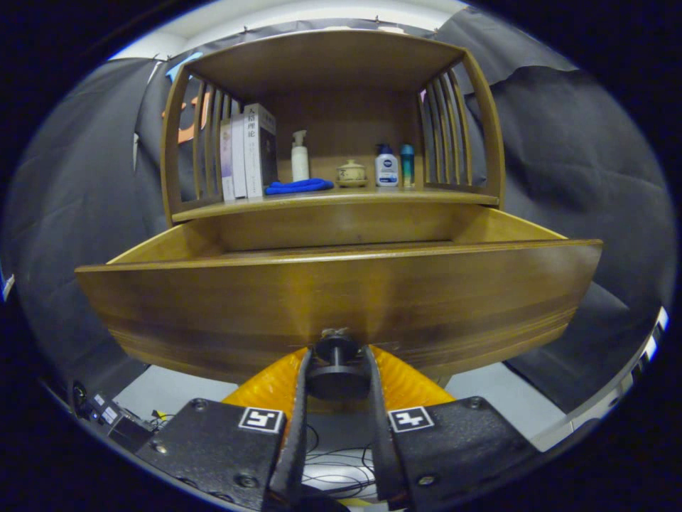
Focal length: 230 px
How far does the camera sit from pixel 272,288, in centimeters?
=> Its depth is about 13.9 cm.
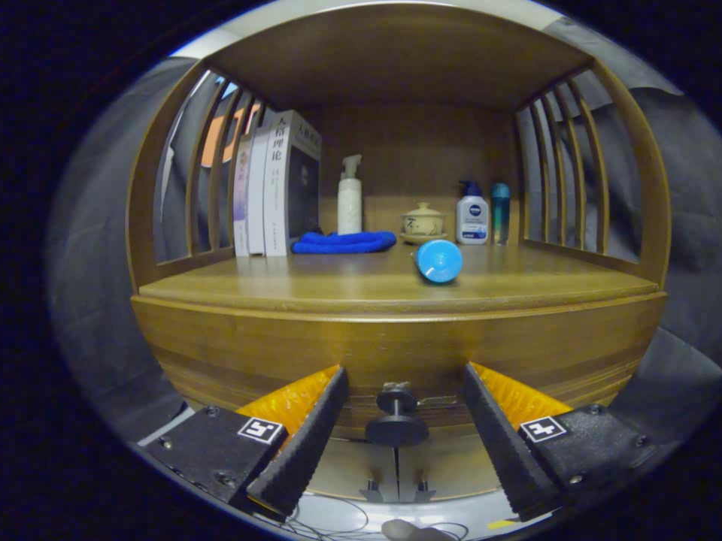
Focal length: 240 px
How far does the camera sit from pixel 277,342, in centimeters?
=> Its depth is about 14.1 cm.
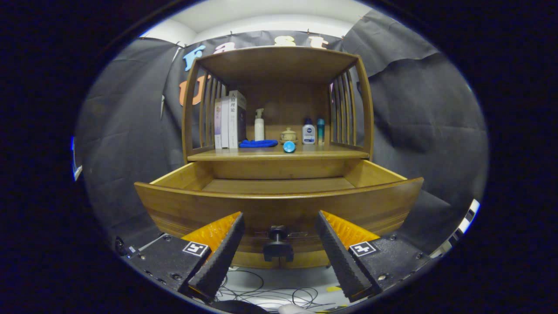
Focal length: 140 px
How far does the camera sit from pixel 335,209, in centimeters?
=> Its depth is about 15.6 cm.
